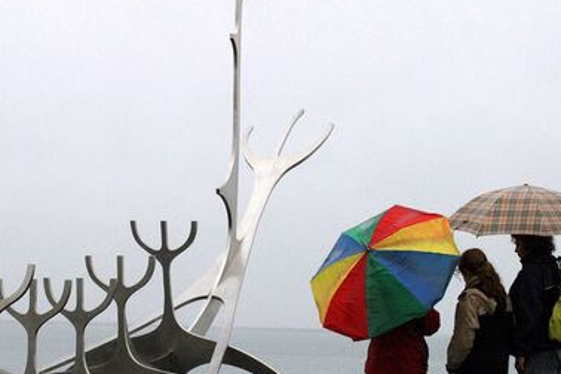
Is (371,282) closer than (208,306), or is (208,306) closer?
(371,282)

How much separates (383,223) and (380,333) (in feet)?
2.38

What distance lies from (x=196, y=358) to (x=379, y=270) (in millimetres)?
6004

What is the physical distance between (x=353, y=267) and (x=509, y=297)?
3.40 ft

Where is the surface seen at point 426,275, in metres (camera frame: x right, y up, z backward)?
(0.90, -0.54, -7.89)

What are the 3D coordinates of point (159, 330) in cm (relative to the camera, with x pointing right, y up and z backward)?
(-129, -153, -1362)

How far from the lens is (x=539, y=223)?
26.4 feet

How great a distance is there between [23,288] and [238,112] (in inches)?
170

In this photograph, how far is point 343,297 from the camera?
8014mm

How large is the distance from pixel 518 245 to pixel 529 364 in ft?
2.49

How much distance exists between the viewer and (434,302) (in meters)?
7.87

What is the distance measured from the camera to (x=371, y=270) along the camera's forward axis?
7.93 m

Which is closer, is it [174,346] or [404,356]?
[404,356]

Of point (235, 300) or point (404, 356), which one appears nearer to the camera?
point (404, 356)

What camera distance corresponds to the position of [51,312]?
38.6 ft

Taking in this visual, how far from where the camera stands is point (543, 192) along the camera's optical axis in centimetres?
825

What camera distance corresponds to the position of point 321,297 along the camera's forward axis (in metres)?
8.23

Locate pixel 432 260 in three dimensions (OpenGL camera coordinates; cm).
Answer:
(94, -45, -791)

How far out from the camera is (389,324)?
7.85m

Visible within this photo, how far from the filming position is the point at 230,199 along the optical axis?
46.1ft

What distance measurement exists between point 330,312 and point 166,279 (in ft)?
16.1
